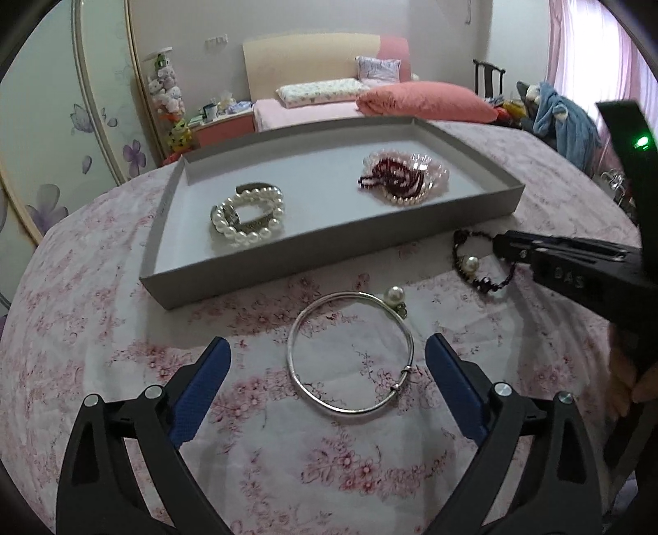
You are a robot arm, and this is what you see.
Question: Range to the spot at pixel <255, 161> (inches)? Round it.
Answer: about 11 in

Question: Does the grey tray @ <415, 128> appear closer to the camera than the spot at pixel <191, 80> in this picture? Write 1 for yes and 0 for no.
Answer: 1

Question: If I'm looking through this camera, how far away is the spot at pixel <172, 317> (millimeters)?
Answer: about 148 mm

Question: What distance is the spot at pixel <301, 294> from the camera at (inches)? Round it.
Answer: about 6 in

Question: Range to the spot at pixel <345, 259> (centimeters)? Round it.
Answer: about 17 cm

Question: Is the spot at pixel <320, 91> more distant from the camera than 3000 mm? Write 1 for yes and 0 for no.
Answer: 0

